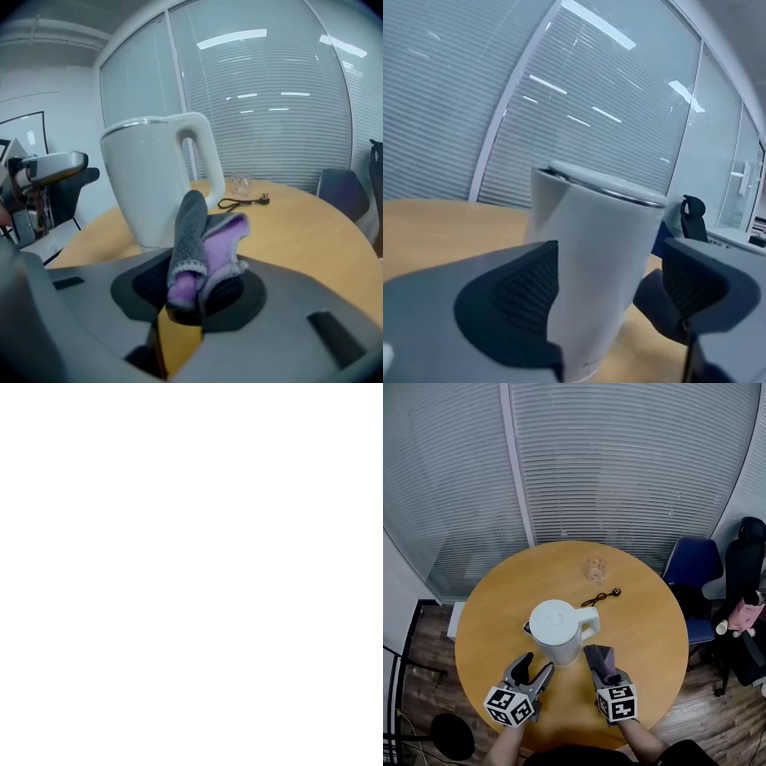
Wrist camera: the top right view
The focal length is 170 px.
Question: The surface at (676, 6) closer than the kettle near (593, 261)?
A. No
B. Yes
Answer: A

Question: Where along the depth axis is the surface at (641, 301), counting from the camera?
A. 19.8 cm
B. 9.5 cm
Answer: A

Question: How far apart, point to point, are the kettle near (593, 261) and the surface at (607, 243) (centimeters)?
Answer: 2.0 cm

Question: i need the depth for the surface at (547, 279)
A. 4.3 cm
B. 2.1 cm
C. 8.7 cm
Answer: C

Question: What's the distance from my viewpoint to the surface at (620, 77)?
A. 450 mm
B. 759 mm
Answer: B

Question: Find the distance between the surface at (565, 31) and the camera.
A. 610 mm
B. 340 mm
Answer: A

